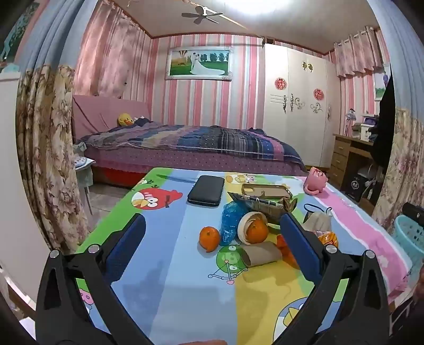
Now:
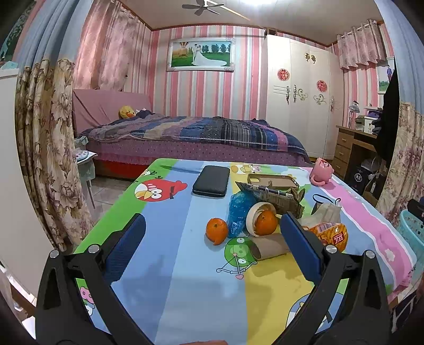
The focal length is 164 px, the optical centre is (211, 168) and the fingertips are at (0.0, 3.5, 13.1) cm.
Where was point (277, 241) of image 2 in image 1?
[266, 249]
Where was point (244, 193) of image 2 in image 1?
[236, 203]
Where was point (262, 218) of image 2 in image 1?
[253, 226]
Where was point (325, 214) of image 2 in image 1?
[316, 223]
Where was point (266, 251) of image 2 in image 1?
[256, 258]
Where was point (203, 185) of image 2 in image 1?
[198, 194]
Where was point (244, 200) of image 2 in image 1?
[237, 210]
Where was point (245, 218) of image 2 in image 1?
[237, 227]
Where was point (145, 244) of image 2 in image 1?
[142, 251]
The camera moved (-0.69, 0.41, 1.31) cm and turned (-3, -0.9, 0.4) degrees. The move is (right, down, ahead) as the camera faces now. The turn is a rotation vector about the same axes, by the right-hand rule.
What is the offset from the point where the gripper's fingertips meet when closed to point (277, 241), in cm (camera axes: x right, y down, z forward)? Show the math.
Match in image 1: (266, 249)
Lens distortion: too large to triangulate
Estimated depth ≈ 20.9 cm
Right of the camera ≈ 9.5 cm
Down from the camera ≈ 10.7 cm
Offset = (right, down, depth) - fingertips = (9.5, 10.7, 20.9) - (0.0, 3.5, 13.1) = (9.5, 7.2, 7.8) cm
Between the fingers? no
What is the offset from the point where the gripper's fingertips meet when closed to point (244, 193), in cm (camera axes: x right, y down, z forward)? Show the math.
Match in image 1: (236, 203)
Lens distortion: small
Corrected for the turn = (236, 203) rotated by (3, 0.9, -0.4) degrees = (239, 194)
Shift in x = 239 - 244 = -5 px, too small to triangulate
Estimated depth ≈ 28.9 cm
Right of the camera = (x - centre x) × depth / focal length = (244 - 211) × 28.9 / 164 = 5.8 cm
Down from the camera = (y - centre y) × depth / focal length = (193 - 168) × 28.9 / 164 = 4.4 cm
Offset = (right, down, depth) - fingertips = (5.8, 4.4, 28.9) - (0.0, 3.5, 13.1) = (5.8, 0.9, 15.8) cm
Between the fingers? no
